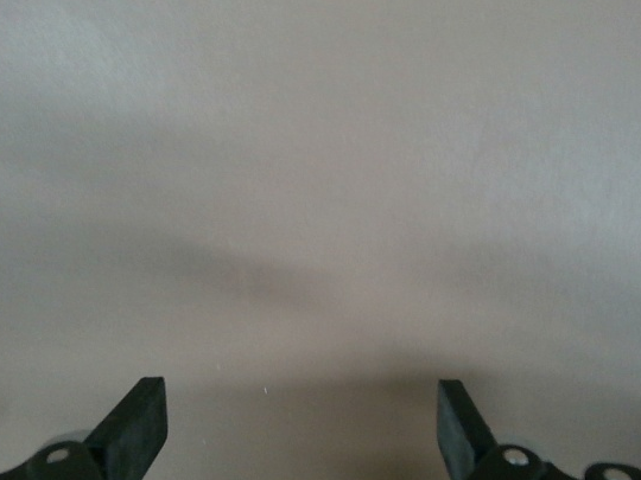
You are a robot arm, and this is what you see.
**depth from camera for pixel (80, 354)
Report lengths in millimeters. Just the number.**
318

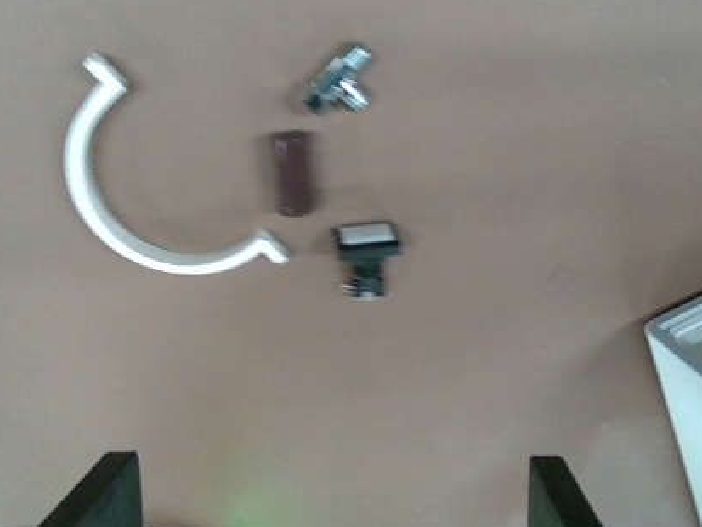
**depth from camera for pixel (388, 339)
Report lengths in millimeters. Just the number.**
589

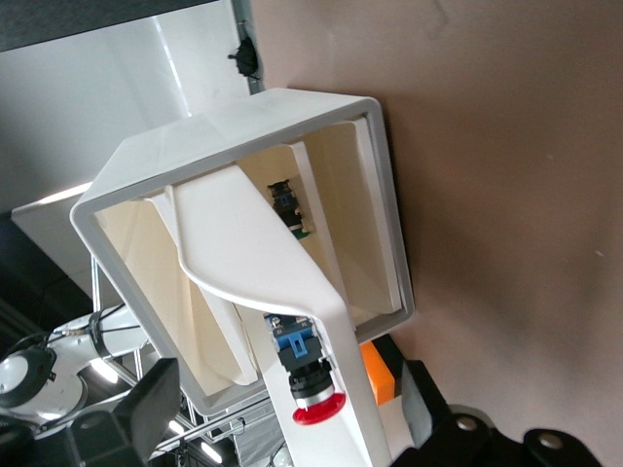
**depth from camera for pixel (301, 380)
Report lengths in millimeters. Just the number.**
250

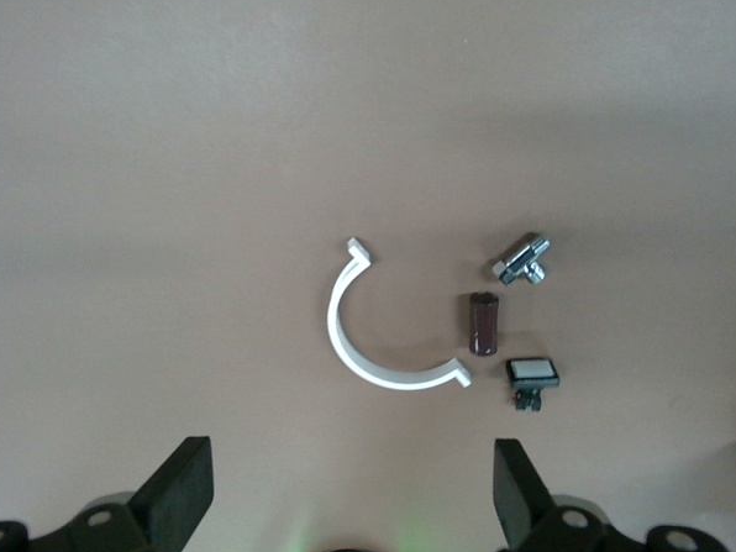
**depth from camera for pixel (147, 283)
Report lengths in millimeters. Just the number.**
506

